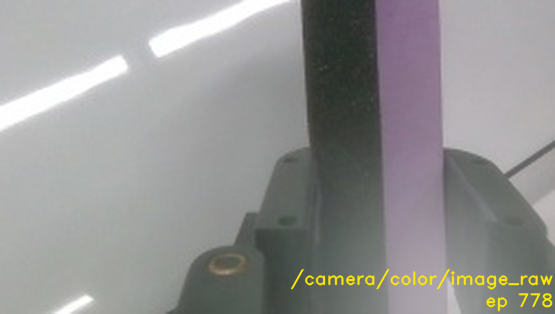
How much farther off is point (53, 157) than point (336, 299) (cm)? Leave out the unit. 7.9
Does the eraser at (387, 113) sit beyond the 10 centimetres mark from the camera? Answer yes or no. no
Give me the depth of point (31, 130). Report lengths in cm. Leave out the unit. 16.4
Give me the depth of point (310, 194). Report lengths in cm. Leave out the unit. 8.0
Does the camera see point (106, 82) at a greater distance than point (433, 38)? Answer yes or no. yes
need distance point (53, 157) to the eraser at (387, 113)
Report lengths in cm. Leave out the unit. 12.3
